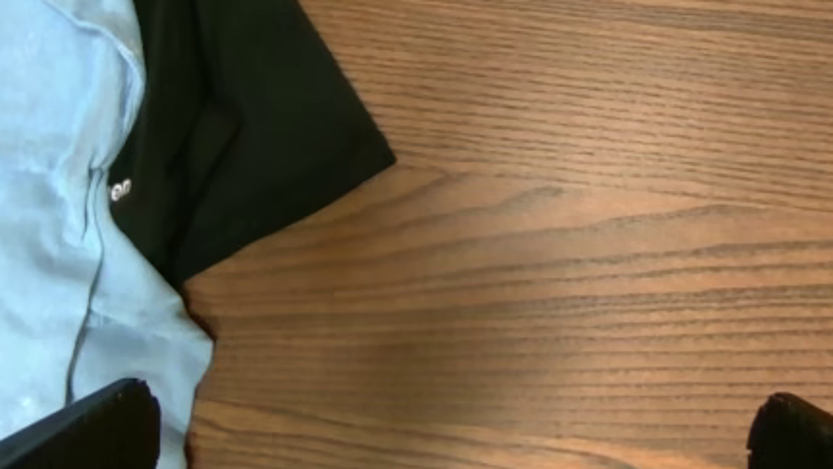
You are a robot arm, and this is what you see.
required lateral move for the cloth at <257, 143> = Left.
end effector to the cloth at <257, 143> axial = 8.2 inches.
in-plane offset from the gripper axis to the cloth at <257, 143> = Left: 3.8 inches, down: 1.5 inches.
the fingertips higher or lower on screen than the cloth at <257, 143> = Lower.
